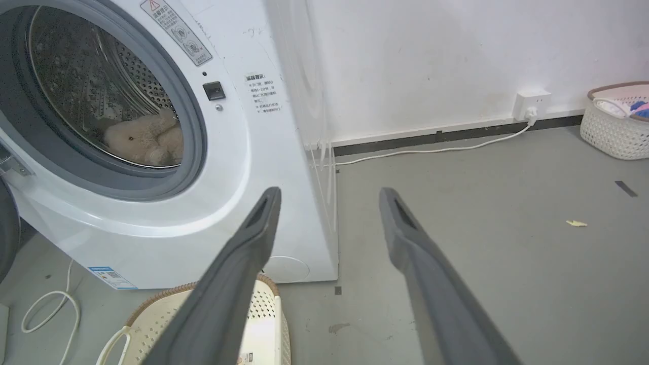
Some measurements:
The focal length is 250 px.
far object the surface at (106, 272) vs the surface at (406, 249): the surface at (106, 272)
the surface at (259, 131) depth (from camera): 12.8 inches
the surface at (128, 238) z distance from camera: 19.4 inches
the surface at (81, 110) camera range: 19.2 inches
